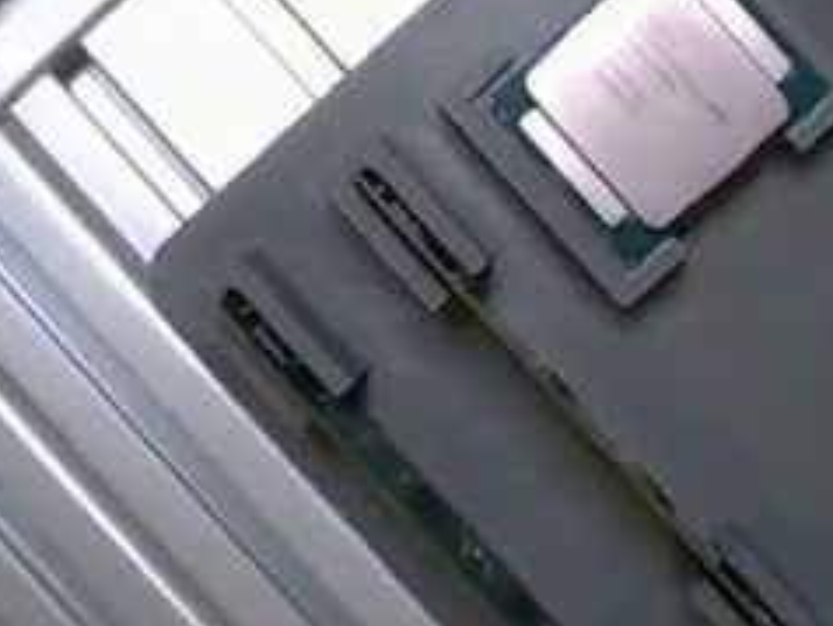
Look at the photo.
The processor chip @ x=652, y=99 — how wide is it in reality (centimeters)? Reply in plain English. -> The breadth of the processor chip @ x=652, y=99 is about 4.8 centimeters.
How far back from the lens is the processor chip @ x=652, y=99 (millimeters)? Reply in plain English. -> Looking through the camera, the processor chip @ x=652, y=99 is about 274 millimeters away.
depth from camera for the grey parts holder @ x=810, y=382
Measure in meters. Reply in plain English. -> From the lens, the grey parts holder @ x=810, y=382 is about 0.290 meters away.
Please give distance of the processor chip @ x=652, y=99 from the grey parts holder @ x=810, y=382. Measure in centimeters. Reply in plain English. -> The straight-line distance between the processor chip @ x=652, y=99 and the grey parts holder @ x=810, y=382 is 6.9 centimeters.
